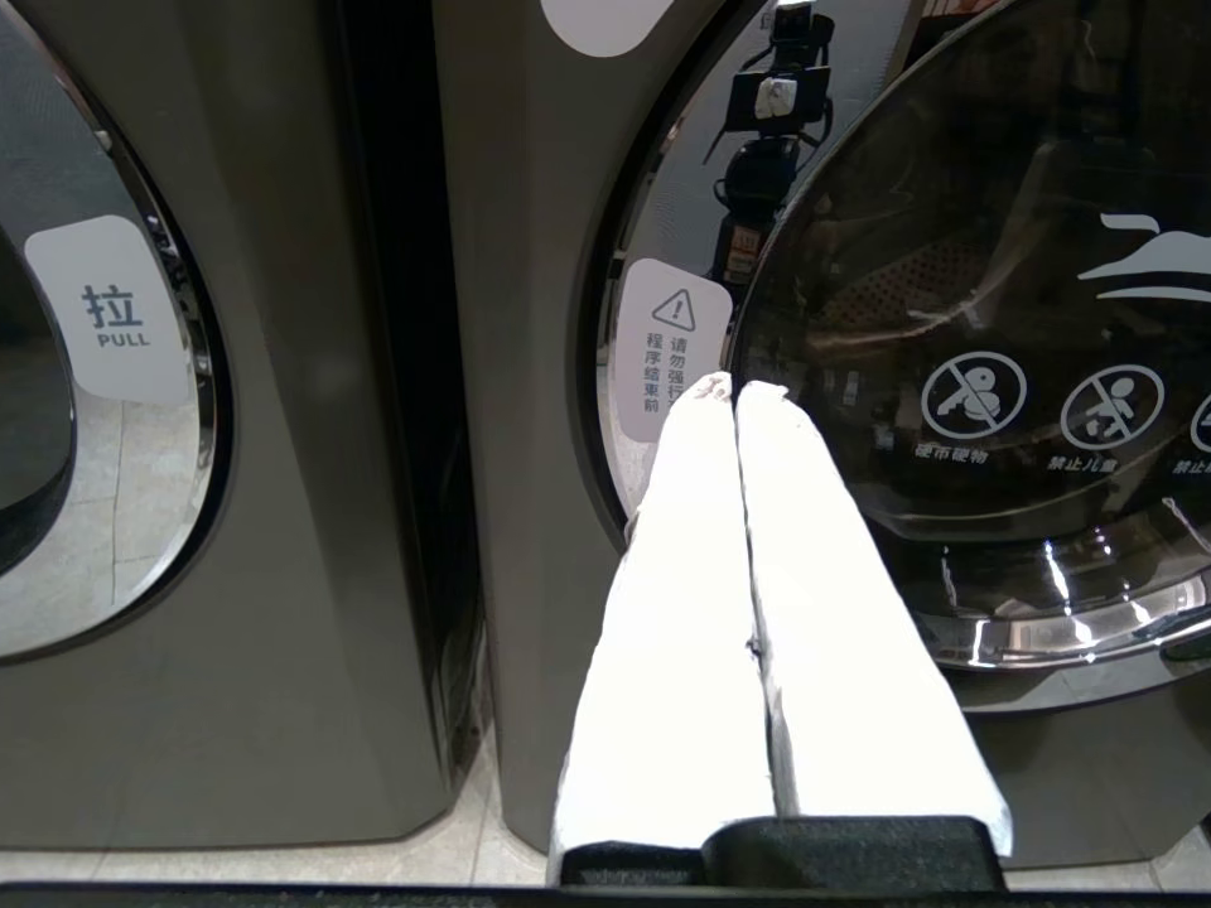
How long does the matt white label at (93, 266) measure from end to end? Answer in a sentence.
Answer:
It's 9 cm long.
